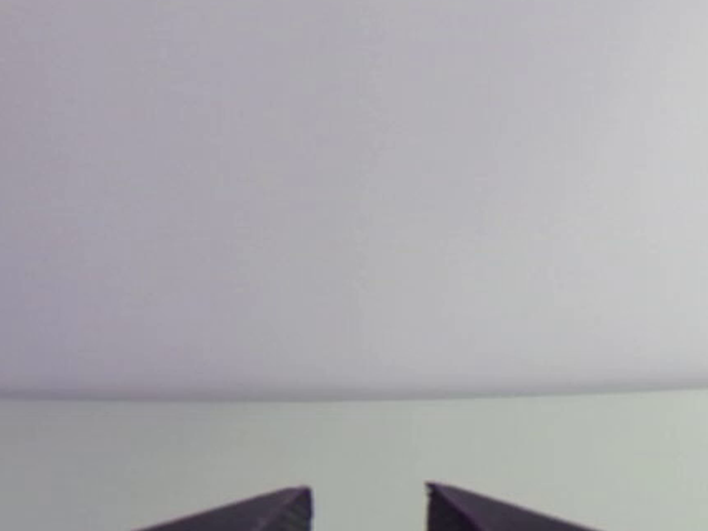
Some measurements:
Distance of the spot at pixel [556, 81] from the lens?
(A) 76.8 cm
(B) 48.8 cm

(A) 76.8 cm

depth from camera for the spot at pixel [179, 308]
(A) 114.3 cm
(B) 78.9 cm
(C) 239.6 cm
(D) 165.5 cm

(B) 78.9 cm

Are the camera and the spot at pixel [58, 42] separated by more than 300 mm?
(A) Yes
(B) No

(A) Yes

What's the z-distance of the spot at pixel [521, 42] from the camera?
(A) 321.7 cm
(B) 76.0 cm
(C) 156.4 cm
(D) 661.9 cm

(B) 76.0 cm

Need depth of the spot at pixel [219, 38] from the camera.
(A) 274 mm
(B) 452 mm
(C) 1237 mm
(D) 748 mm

(D) 748 mm

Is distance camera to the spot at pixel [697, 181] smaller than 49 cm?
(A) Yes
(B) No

(B) No

